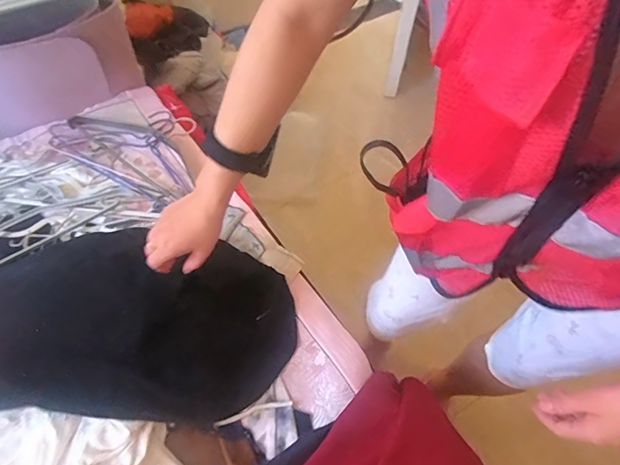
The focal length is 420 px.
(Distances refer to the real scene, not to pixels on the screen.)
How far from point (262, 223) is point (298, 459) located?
1.386ft

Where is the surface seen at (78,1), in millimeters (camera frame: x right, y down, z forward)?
(-550, -546, 947)

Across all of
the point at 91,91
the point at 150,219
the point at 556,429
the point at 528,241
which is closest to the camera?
the point at 528,241

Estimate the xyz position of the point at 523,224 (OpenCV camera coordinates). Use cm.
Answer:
(16.4, -0.6, 35.4)

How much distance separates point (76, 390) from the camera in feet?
1.801

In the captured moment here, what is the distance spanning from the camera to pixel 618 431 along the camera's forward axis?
1.454ft

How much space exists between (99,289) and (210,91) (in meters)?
0.870

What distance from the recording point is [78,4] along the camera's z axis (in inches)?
37.34

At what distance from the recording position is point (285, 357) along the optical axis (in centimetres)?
68.1

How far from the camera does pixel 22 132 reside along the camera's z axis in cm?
90.9

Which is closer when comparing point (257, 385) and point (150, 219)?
point (257, 385)

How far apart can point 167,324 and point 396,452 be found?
363 millimetres

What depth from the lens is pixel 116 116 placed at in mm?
977

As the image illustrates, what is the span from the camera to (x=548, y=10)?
0.211 metres

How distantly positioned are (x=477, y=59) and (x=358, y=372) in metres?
0.517

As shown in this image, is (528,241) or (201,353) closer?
(528,241)

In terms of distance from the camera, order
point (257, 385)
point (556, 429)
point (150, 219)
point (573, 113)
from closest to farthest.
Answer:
point (573, 113)
point (556, 429)
point (257, 385)
point (150, 219)

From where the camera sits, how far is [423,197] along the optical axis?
428 millimetres

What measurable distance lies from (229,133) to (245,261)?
323mm

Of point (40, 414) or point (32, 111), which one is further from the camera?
point (32, 111)

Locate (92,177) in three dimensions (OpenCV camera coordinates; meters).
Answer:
(-0.470, -0.117, 0.861)

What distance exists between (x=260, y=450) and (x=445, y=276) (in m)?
0.350

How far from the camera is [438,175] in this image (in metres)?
0.342
